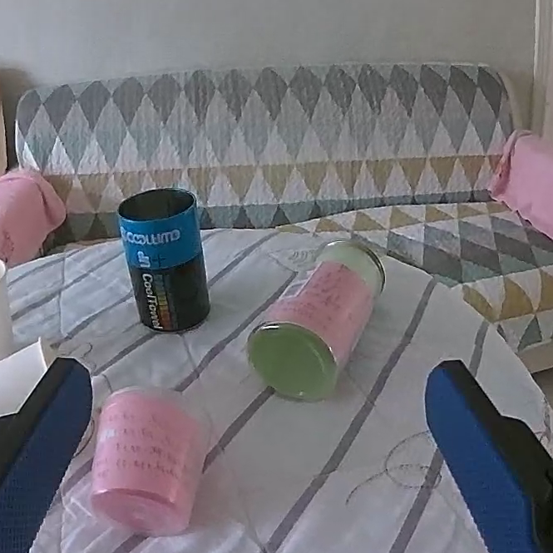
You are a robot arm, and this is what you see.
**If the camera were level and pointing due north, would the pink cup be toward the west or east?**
west

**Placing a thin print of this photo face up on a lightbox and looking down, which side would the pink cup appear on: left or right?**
left

